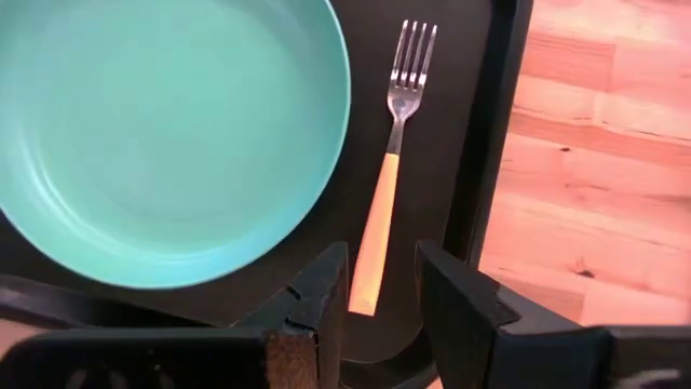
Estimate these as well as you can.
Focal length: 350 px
The side of the gripper that the fork is on is the right.
In the gripper's forward direction, the gap from the tips to the fork measures 13.4cm.
